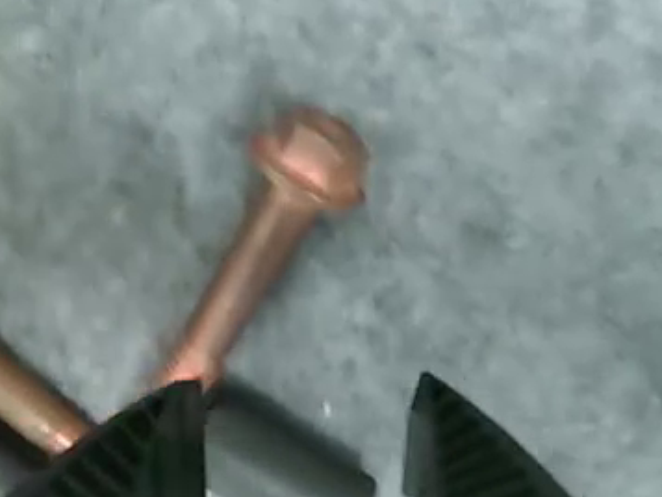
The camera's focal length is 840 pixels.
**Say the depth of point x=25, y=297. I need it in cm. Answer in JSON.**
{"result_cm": 15.7}

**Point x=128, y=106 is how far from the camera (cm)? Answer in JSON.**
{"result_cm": 14.3}

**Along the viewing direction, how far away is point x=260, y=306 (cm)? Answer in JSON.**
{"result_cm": 15.4}

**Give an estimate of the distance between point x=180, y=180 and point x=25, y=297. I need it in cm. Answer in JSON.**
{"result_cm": 4.0}

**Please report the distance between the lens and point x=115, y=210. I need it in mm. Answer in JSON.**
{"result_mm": 150}

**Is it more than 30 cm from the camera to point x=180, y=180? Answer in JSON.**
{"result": false}

